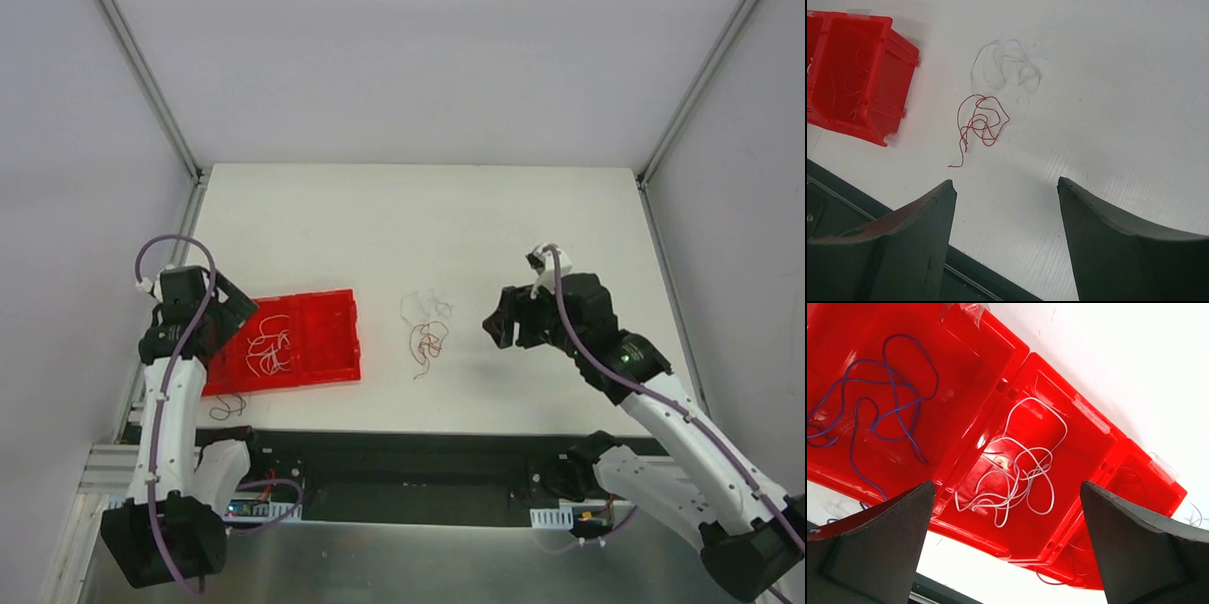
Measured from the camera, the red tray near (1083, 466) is 0.237m away.
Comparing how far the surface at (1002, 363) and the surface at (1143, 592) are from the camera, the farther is the surface at (1002, 363).
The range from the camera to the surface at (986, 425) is 0.178m.
